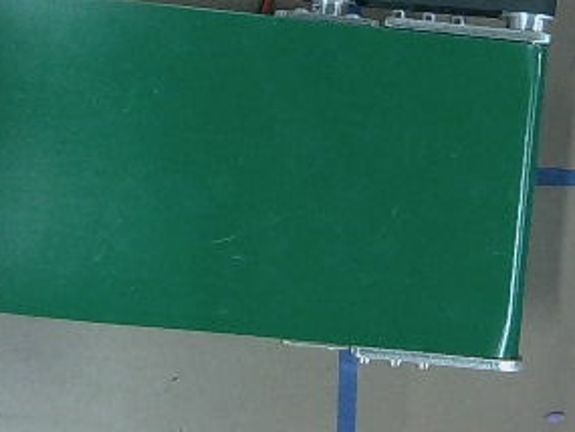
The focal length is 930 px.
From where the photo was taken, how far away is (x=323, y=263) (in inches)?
17.35

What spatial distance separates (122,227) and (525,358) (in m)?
0.233

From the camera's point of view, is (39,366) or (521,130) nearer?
(521,130)

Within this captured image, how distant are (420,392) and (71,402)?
188mm

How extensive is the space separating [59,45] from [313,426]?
244mm

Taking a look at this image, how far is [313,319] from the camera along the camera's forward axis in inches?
17.43

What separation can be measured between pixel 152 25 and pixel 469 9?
0.150 metres

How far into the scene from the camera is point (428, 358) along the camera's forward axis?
1.465 feet

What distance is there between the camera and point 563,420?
520 millimetres

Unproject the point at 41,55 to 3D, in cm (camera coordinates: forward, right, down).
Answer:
(43.4, -11.3, -7.4)

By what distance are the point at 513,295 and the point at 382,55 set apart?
5.10 inches

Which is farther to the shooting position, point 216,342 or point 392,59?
point 216,342

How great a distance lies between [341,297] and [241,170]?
0.249ft

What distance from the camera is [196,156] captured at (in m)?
0.437

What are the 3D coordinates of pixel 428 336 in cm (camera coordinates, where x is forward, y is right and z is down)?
(44.3, 6.7, 5.6)

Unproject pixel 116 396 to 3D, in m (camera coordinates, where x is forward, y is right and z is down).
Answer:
(0.521, -0.091, 0.096)

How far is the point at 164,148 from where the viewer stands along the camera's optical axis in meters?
0.437

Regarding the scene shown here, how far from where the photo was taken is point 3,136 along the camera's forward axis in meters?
0.437

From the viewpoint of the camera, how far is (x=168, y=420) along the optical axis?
1.713 ft

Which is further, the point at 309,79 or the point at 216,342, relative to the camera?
the point at 216,342

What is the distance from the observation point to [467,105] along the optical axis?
0.433 metres
